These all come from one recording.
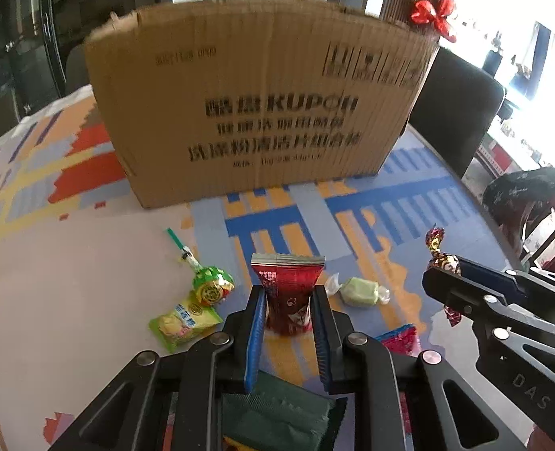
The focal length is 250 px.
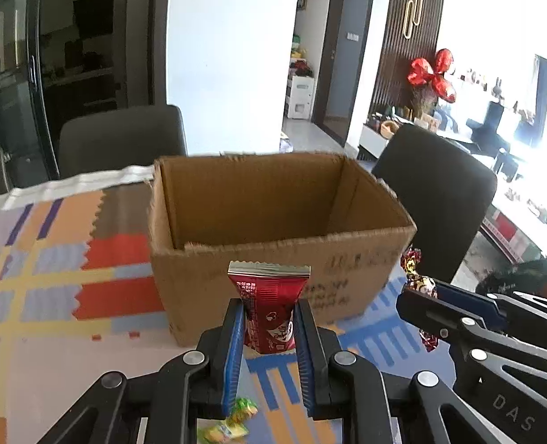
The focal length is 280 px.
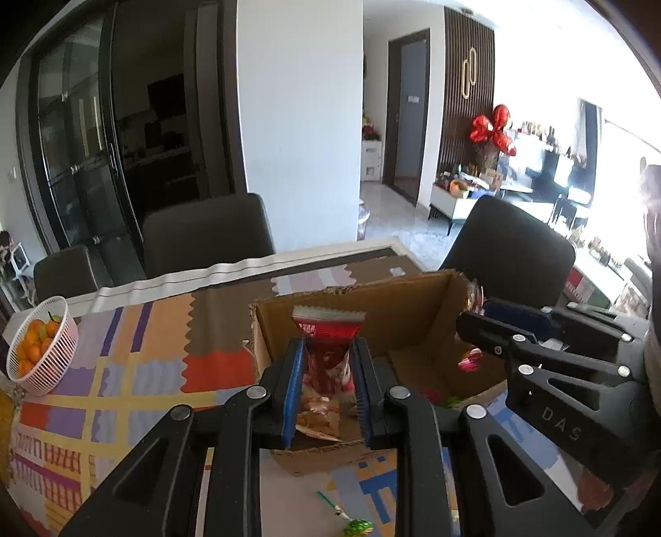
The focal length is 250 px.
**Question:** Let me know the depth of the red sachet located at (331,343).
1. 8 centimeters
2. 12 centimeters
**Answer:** 2

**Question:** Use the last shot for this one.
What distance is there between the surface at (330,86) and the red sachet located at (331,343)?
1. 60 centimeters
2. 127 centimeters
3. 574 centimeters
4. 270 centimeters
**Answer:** 2

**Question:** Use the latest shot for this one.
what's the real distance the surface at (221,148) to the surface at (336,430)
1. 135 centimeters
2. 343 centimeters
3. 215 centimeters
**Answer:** 1

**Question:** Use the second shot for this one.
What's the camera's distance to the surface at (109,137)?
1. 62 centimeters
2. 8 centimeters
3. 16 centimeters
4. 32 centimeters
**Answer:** 1

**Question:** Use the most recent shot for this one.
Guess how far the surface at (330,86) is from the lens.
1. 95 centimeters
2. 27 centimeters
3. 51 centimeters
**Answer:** 1

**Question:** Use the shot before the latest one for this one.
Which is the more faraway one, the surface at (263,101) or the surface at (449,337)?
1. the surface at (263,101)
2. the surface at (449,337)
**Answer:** 1

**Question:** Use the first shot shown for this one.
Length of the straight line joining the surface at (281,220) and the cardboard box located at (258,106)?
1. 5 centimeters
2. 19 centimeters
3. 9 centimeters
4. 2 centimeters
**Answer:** 3

